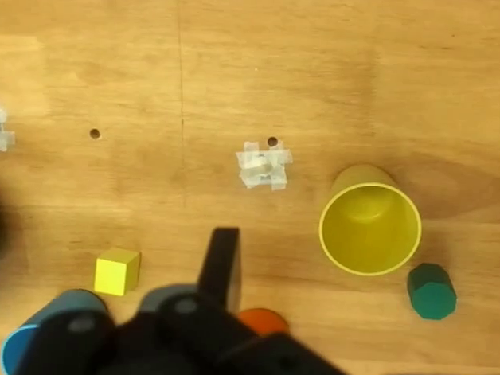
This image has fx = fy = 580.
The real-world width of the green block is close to 39 millimetres.
